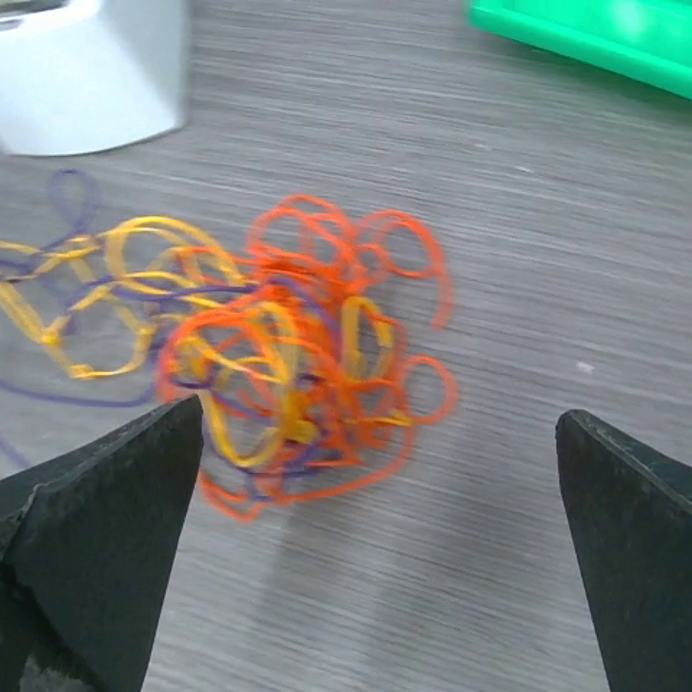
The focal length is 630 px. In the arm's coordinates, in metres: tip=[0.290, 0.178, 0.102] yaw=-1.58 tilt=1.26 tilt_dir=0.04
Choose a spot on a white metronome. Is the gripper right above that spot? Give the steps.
White metronome: pixel (64, 71)
Spot straight below the gripper: (415, 480)
Offset right in the picture ≈ -0.141 m
Offset up in the picture ≈ 0.165 m
Picture right, in the arm's axes = (cos(yaw), sin(yaw)) = (cos(-1.58), sin(-1.58)) = (-0.009, -1.000)
Picture up, in the arm's axes = (-sin(yaw), cos(yaw)) = (1.000, -0.009)
Move = offset right * picture right + offset up * picture up = -0.141 * (-0.009, -1.000) + 0.165 * (1.000, -0.009) = (0.166, 0.140) m
Goal = tip + move = (0.290, 0.178) + (0.166, 0.140) = (0.456, 0.318) m
Length of the move = sqrt(0.166^2 + 0.140^2) = 0.217 m
Lined up (within 0.02 m)? 0.217 >= 0.02, so no
